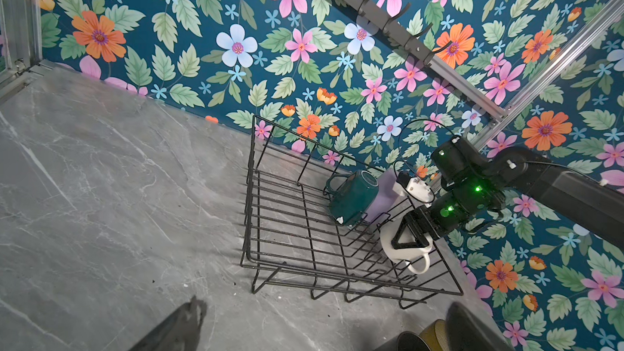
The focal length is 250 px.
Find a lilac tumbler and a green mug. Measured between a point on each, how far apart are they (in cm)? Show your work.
Lilac tumbler: pixel (384, 202), depth ≈ 62.3 cm
Green mug: pixel (356, 192), depth ≈ 55.2 cm
Offset in the image plane ≈ 8.3 cm
Depth offset = 62.3 - 55.2 = 7.1 cm
Distance = sqrt(offset in the image plane^2 + depth offset^2) = sqrt(8.3^2 + 7.1^2) = 10.9 cm
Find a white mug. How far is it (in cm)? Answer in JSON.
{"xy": [409, 254], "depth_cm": 52.7}
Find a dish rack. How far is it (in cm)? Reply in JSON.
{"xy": [301, 251], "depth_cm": 50.5}
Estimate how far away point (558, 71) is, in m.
0.77
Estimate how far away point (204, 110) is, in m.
0.65
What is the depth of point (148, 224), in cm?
38.2
